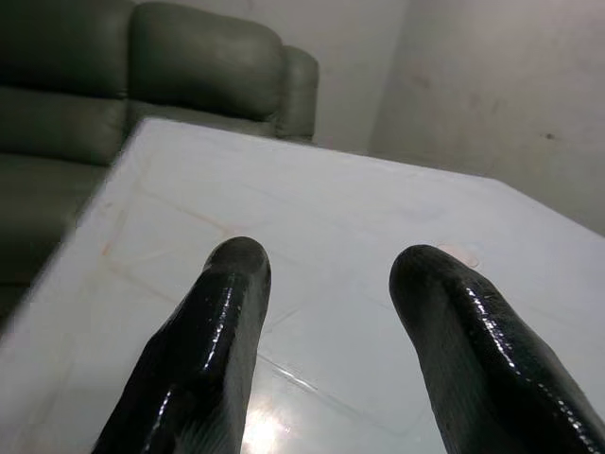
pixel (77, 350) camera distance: 20.5 centimeters
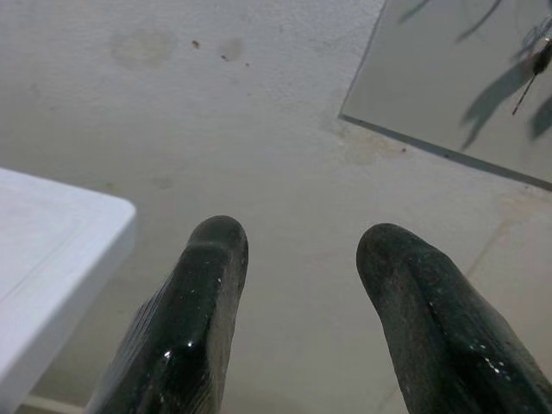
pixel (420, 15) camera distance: 36.6 centimeters
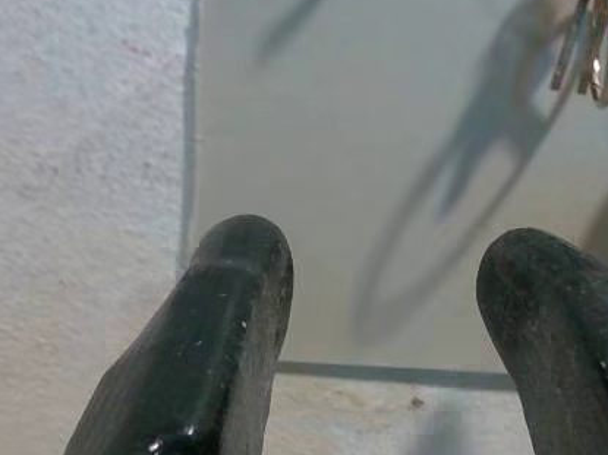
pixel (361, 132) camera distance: 18.6 centimeters
